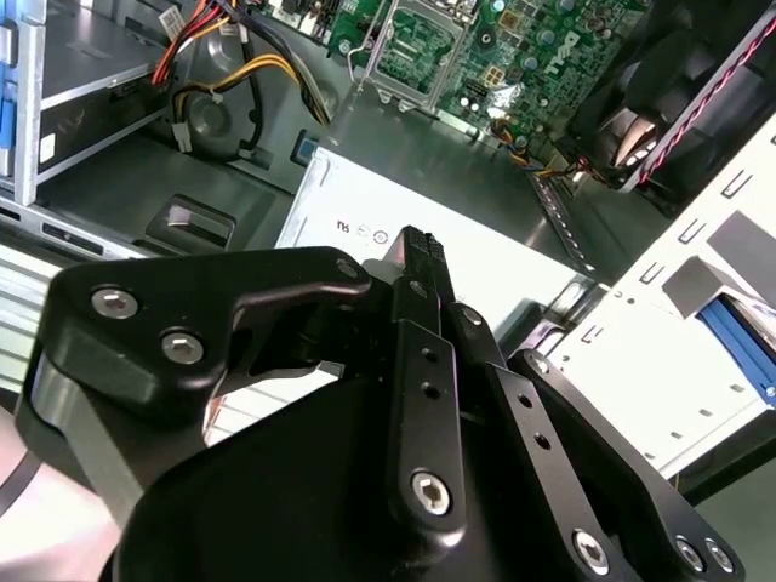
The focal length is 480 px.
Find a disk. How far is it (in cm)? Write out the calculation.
Position in the image: (735, 344)
Opposite edges: (736, 360), (762, 339)
Span in pixels = √((762 − 736)² + (360 − 339)²) = 33 px
Actual span ≈ 2.1 cm
Depth = focal length × actual span / span in pixels = 480 × 2.1 / 33 = 30.5 cm
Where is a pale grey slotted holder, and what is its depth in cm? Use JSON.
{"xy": [643, 340], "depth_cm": 43.6}
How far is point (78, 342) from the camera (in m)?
0.067
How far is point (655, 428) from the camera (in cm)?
49.9
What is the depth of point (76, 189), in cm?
24.8
